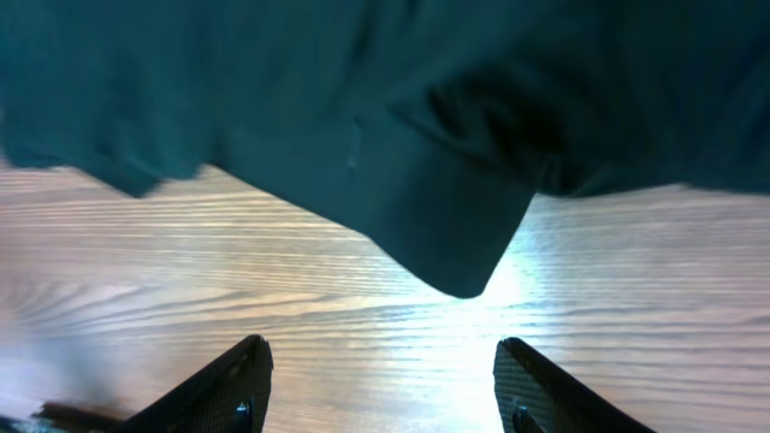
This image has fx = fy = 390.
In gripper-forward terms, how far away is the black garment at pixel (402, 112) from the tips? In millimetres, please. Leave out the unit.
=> 105
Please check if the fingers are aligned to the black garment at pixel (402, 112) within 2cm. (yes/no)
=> No.
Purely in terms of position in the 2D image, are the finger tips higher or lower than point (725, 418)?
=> Higher.
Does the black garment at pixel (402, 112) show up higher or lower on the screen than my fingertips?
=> Higher.
